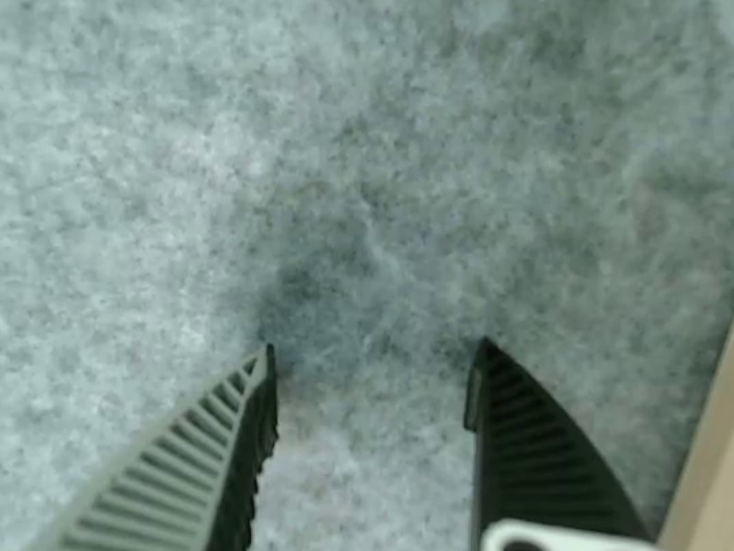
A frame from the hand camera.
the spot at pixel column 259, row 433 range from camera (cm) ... 10.1
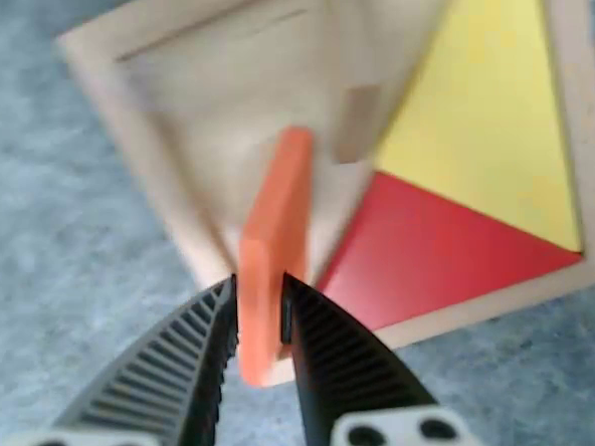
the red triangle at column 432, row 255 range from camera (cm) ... 14.2
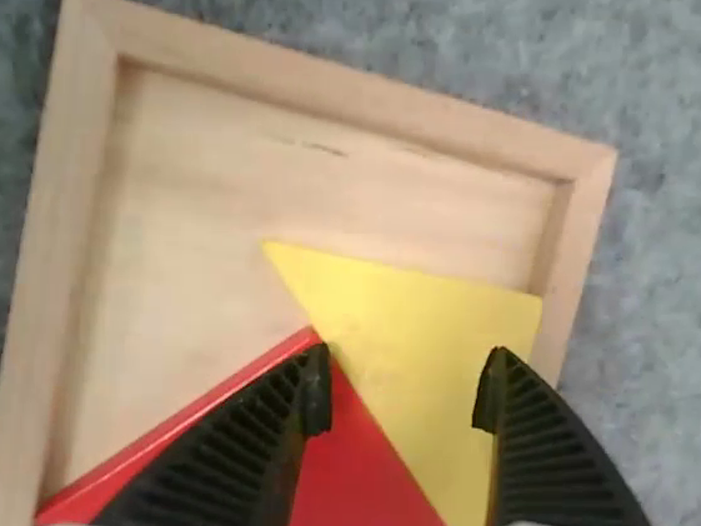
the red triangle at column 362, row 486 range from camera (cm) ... 14.5
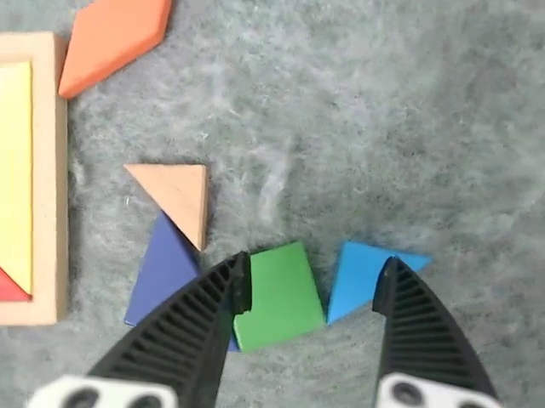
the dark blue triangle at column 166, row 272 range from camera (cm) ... 16.0
